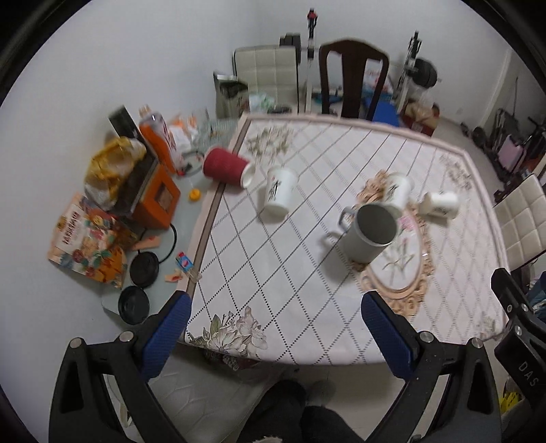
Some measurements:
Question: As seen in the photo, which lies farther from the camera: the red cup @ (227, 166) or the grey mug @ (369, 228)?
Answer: The red cup is further.

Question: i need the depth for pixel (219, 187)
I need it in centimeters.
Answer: Depth: 52.2 cm.

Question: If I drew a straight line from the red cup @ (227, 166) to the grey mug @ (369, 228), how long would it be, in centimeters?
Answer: approx 33.8 cm

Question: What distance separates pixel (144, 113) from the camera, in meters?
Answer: Its depth is about 0.387 m.

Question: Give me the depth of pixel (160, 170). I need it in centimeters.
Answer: Around 42.2 cm.

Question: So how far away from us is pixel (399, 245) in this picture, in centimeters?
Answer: Roughly 41.1 cm from the viewpoint.

